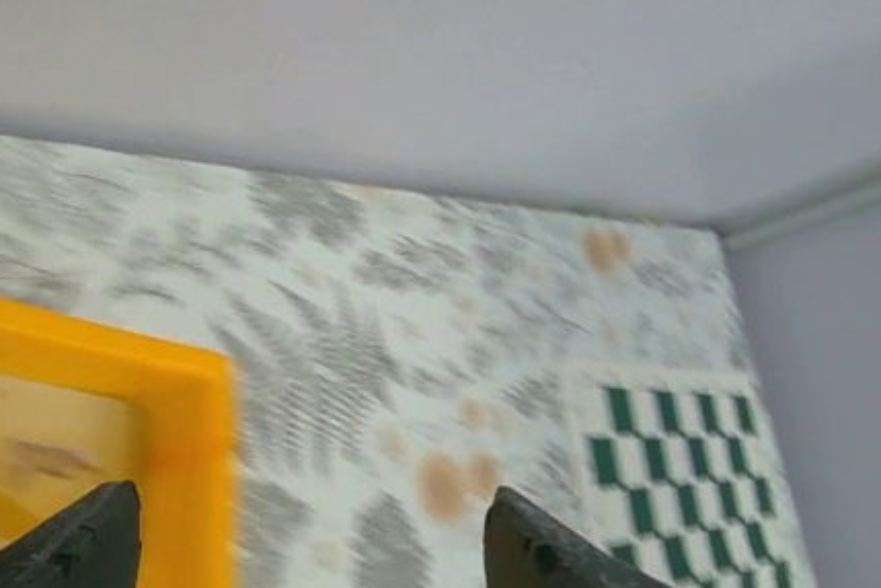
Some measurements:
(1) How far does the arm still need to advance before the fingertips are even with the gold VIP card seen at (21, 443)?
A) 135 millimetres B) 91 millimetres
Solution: B
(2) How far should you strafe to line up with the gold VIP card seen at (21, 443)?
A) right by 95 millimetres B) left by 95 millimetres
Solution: B
